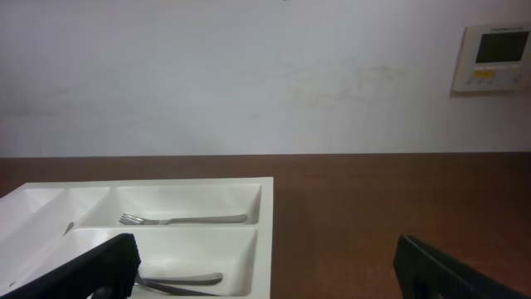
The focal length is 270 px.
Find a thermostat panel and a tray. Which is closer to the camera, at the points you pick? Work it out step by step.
Thermostat panel: pixel (491, 56), depth ≈ 50.3 cm
Tray: pixel (267, 211), depth ≈ 35.6 cm
Compare the depths: 35.6 < 50.3
Closer to the camera: tray
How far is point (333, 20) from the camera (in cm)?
51.4
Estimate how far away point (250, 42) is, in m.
0.546
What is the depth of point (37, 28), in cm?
57.5
